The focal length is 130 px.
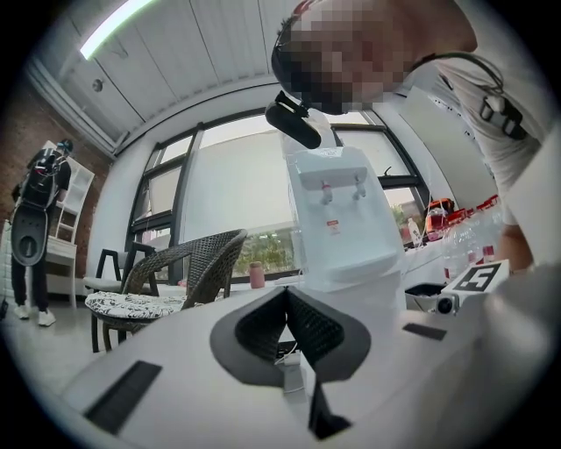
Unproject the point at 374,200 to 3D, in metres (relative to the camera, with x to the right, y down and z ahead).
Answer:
(0.297, -0.075, 0.372)

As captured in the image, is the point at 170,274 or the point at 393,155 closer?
the point at 170,274

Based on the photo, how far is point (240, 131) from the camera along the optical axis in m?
1.49

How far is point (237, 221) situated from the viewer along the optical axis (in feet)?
3.62

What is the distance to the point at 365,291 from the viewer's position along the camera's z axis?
0.991 ft

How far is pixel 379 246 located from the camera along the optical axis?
1.095ft

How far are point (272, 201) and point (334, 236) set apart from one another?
839mm

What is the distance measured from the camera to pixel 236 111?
1.51m

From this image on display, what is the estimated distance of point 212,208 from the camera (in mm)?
1161

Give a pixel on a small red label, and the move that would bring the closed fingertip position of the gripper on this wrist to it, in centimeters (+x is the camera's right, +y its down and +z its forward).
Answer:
[332, 223], offset (13.9, -5.5, 26.2)

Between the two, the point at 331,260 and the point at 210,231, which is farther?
the point at 210,231

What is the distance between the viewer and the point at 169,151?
1582 mm

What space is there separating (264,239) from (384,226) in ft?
2.76

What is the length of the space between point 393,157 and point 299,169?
1557 mm

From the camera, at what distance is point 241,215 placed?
1117 millimetres

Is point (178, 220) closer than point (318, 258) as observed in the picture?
No

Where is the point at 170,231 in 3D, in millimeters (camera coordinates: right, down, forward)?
(-1041, 78, 1016)

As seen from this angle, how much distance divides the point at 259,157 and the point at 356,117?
1.59m
